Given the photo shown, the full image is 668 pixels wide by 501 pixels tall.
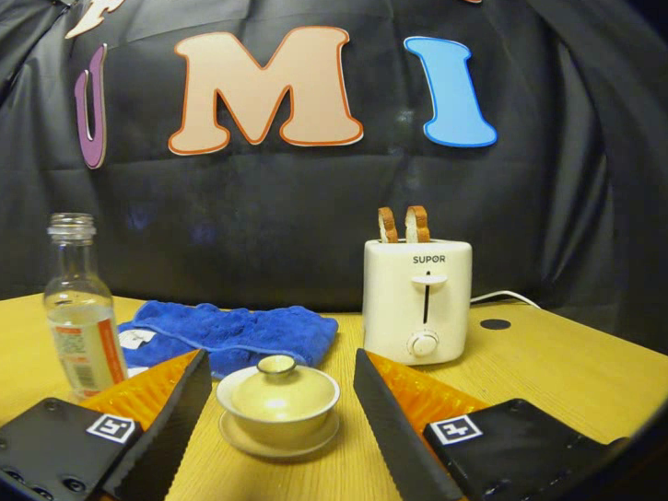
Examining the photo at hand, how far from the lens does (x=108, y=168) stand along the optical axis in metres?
0.491

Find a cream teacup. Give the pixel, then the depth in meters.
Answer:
[278,404], 0.169 meters

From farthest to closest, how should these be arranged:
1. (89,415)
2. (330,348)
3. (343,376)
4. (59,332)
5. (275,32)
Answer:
(275,32) → (330,348) → (343,376) → (59,332) → (89,415)

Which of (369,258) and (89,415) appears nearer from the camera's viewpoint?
(89,415)

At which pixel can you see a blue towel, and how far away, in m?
(230,332), 0.371 m

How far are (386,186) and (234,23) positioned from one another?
21.95 inches

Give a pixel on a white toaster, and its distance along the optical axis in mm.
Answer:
(416,300), 318 mm

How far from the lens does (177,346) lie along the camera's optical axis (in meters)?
0.337

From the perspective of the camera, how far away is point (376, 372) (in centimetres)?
12.5

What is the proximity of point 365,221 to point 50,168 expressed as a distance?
85.2 cm

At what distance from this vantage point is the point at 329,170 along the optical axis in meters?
0.518

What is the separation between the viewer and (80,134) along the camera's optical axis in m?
0.468

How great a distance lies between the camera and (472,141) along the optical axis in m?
0.501

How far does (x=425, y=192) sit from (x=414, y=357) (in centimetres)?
34.4

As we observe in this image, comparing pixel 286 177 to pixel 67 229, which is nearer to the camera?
pixel 67 229

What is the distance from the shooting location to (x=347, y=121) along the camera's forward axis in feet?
1.636

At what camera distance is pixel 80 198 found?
0.505 m

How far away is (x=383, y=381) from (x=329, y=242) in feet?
1.442

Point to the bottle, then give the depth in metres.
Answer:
(83,328), 0.152 metres

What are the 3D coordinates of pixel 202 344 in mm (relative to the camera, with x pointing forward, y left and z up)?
(341, 170, -147)

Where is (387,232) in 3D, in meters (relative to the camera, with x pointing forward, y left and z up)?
(0.403, -0.076, 0.028)
